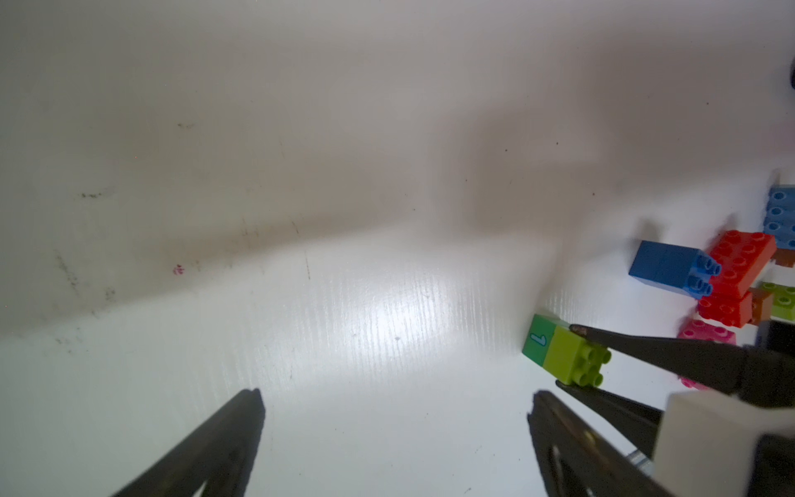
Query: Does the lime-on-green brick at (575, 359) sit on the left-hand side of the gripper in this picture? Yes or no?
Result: no
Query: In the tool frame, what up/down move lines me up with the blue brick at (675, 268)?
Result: 2.6cm down
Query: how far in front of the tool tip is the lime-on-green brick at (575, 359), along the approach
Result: 7.3cm
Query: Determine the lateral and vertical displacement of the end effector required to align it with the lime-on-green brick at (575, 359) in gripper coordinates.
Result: 12.2cm to the right, 6.0cm down
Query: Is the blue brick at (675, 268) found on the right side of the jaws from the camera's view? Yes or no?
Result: yes
